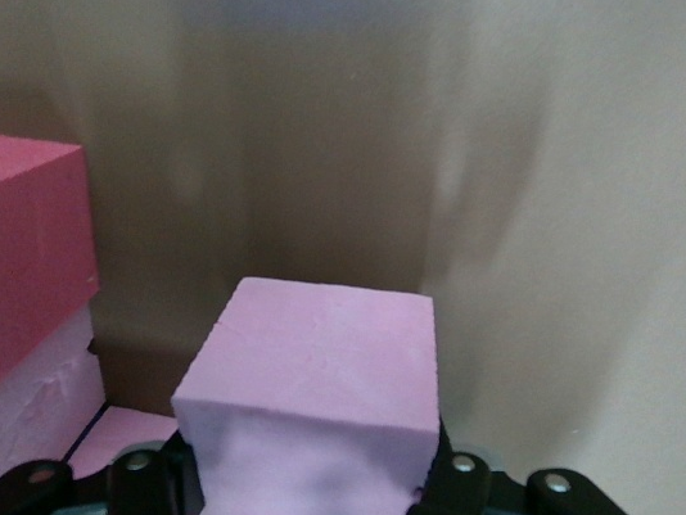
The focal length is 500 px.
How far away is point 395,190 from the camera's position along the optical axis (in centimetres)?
16.9

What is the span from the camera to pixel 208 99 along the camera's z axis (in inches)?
6.38

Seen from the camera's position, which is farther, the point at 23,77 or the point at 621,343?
the point at 621,343

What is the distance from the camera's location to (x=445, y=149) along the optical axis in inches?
6.35

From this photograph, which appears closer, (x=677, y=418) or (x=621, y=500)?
(x=677, y=418)

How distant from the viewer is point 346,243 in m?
0.180

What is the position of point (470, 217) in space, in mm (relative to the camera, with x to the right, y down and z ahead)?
(44, -14, 171)

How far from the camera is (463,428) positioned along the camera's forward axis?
214mm

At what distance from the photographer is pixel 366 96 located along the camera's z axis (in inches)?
6.16

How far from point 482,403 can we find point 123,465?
0.467 ft

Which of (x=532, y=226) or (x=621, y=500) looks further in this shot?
(x=621, y=500)

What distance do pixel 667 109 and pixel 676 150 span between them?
1.4 centimetres

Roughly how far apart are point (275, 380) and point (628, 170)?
0.128m

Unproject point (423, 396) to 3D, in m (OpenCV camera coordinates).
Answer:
(0.020, 0.034, 0.122)

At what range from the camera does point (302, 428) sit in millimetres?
116

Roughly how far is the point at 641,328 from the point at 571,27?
0.112 metres

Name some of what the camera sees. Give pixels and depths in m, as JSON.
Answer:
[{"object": "pink block", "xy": [316, 412], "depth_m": 0.115}]

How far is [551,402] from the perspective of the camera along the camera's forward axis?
203mm
